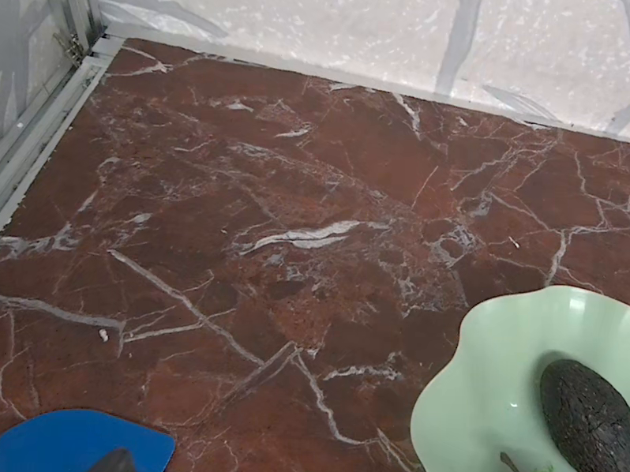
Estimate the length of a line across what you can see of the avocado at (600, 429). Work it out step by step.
Actual size ≈ 4.9 cm
Edge pixels: (567, 459), (627, 406)
Size in the image = √((627 - 567)² + (459 - 406)²) = 80 px
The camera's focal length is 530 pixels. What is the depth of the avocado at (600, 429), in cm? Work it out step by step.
Depth = focal length · actual size / size in the image = 530 · 4.9 / 80 = 32.5 cm
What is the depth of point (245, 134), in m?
0.487
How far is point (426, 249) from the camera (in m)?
0.447
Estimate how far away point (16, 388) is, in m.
0.323
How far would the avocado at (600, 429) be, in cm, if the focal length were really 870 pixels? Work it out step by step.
Depth = focal length · actual size / size in the image = 870 · 4.9 / 80 = 53.3 cm
